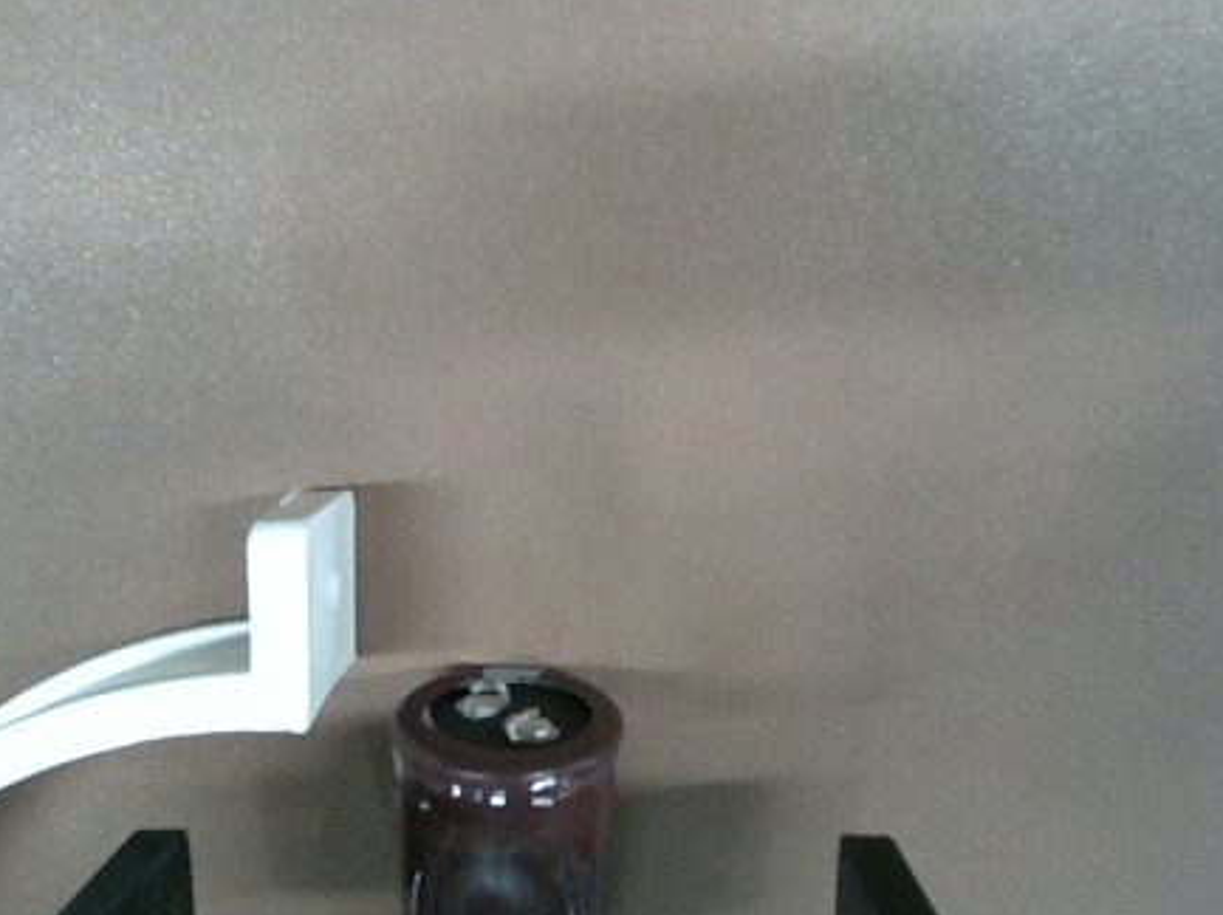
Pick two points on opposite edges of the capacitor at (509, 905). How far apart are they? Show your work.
Real span ≈ 2.5 cm
Edges: (402, 905), (600, 905)
Span in the image = 600 − 402 = 198 px
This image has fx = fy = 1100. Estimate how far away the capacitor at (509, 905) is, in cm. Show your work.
Depth = focal length × real span / span in the image = 1100 × 2.5 / 198 = 13.9 cm
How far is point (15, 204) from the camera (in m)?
0.140
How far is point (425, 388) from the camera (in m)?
0.146
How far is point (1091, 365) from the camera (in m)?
0.145
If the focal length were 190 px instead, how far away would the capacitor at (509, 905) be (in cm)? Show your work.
Depth = focal length × real span / span in the image = 190 × 2.5 / 198 = 2.4 cm
